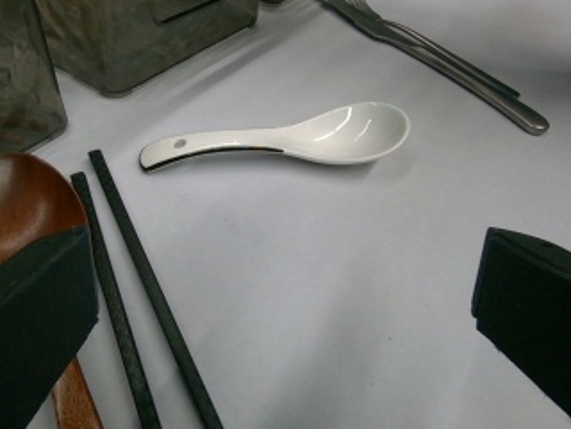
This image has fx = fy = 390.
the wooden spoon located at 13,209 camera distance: 13.7 centimeters
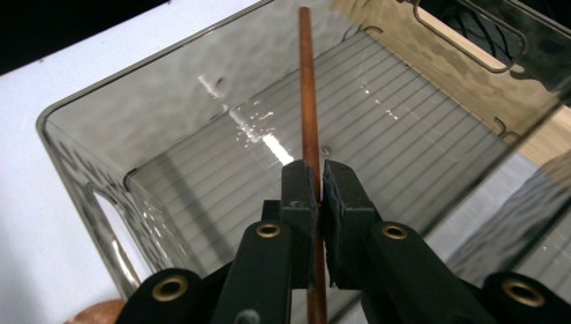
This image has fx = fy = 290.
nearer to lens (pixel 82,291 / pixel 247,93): pixel 82,291
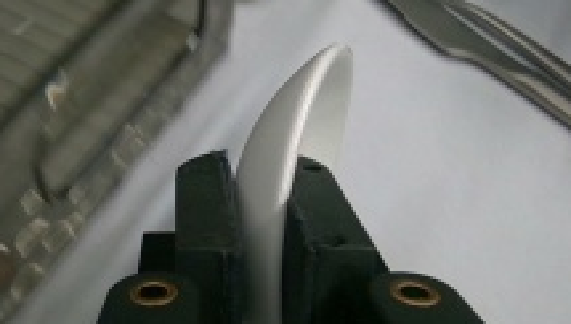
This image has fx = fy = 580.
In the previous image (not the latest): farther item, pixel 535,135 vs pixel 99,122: pixel 535,135
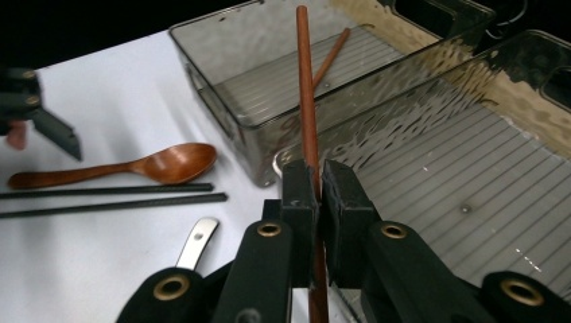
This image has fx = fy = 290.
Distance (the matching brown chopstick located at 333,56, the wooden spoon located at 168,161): 22.3 centimeters
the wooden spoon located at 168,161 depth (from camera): 25.5 centimeters
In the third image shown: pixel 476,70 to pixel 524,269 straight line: 9.2 centimeters
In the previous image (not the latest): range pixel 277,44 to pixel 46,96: 14.0 centimeters
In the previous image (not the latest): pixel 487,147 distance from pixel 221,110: 10.5 centimeters
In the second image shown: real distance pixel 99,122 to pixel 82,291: 10.4 centimeters
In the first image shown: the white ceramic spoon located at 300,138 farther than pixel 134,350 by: 7.5 centimeters
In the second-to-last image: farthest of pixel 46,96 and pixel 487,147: pixel 487,147
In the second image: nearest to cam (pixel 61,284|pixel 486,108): pixel 61,284
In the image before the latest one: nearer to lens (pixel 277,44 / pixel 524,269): pixel 524,269
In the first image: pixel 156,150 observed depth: 18.0 centimeters
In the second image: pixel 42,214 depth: 19.8 centimeters
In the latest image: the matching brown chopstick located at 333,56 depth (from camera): 34.8 centimeters
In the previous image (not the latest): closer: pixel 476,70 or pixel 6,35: pixel 6,35
